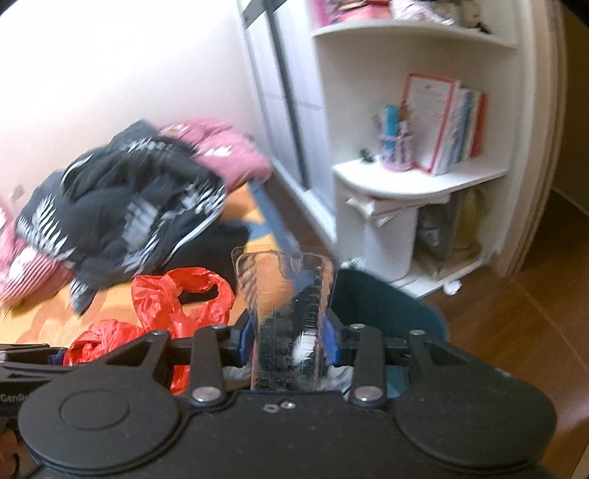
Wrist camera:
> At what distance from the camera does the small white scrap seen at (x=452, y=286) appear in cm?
88 centimeters
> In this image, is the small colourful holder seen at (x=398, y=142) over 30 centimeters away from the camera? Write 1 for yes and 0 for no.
1
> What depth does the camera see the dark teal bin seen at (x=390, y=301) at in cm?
41 centimeters
